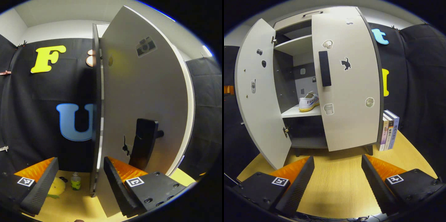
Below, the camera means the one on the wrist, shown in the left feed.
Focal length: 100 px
Q1. How far is it from the point at [3, 144] over to the small bottle near [75, 181], in mm? Roughly is fine. Just the number.
A1. 637

Q2. How far are the point at [63, 170] and the point at [62, 42] from each other, in mm? Roughly is fine. Just the number.
A2. 1286

Q3. Can you tell how far the point at [3, 144] is from the camera, in mm? Roughly is fine. Just the number.
A3. 356

Q4. For this image, determine the depth of the point at [63, 170]. [mm] Roughly is fine. Just the number.
A4. 617

Q5. nearer the camera? the point at [62, 42] or the small bottle near [75, 181]
A5. small bottle near [75, 181]

